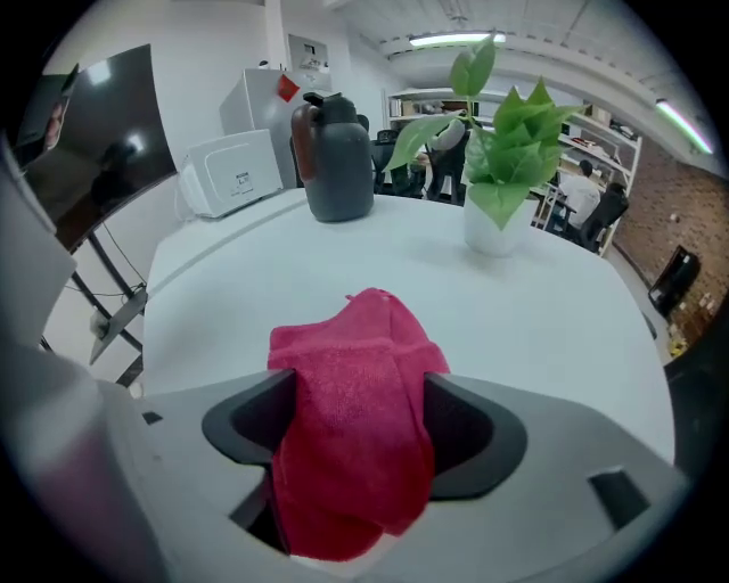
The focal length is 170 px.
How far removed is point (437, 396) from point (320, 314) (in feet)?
0.371

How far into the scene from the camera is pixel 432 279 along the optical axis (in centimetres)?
17.4

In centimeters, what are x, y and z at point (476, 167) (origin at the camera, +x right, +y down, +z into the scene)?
(13.8, -14.3, 15.4)

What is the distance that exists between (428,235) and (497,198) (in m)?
0.127

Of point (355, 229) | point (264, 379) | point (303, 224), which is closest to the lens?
point (264, 379)

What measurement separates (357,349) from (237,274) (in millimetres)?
216

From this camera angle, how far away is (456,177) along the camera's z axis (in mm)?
1101

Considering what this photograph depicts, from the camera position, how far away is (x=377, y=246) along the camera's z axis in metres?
0.232

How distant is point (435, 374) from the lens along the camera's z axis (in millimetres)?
97

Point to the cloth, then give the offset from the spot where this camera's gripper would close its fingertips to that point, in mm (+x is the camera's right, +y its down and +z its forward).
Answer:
(354,420), offset (4, 26, -18)

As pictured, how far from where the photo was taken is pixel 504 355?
105 mm

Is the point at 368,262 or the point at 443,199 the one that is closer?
the point at 368,262

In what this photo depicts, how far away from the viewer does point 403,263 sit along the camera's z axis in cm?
19.9

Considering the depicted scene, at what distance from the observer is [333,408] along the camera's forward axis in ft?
0.302

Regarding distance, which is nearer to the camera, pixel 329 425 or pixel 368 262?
pixel 329 425

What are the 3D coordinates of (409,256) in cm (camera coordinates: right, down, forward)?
(6.2, -4.1, 20.8)

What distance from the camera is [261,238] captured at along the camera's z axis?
299 millimetres

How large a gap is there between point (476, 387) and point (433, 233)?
0.231 m
